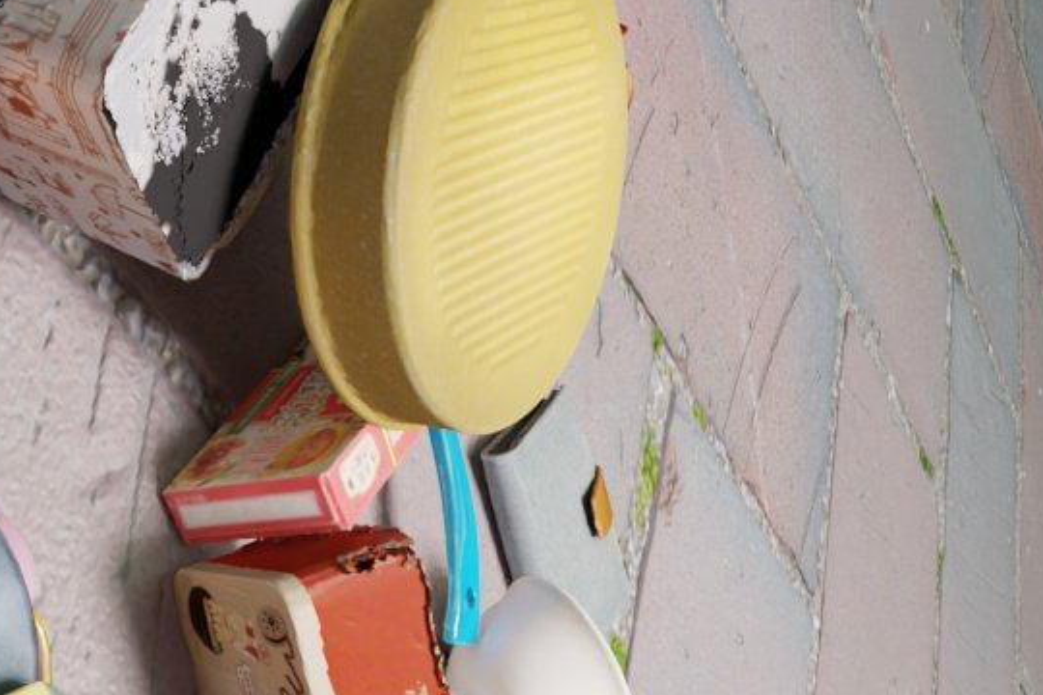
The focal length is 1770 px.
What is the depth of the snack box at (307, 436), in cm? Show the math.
Opposite edges: (327, 378), (185, 541)
Physical size: about 8.7 cm
Apparent size = sqrt((327 - 185)^2 + (541 - 378)^2) = 216 px
Distance from the camera = focal length * physical size / apparent size = 1770 * 8.7 / 216 = 71.3 cm
